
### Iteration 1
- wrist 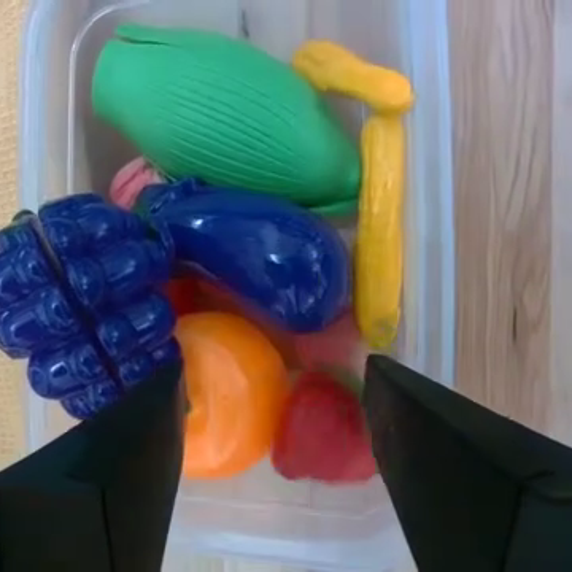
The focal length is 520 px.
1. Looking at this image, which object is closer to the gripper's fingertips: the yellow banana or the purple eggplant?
purple eggplant
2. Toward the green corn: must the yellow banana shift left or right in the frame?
left
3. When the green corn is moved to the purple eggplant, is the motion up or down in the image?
down
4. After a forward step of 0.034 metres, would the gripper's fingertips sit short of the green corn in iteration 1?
yes

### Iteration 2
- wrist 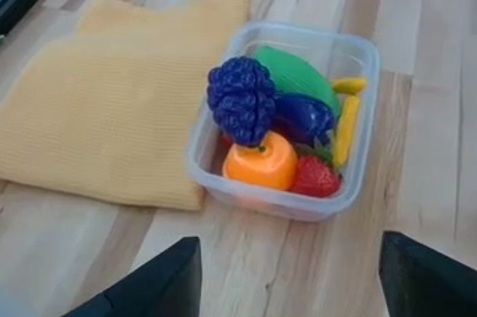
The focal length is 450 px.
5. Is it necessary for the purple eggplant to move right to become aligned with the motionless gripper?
no
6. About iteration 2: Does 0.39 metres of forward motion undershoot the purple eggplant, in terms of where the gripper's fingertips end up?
no
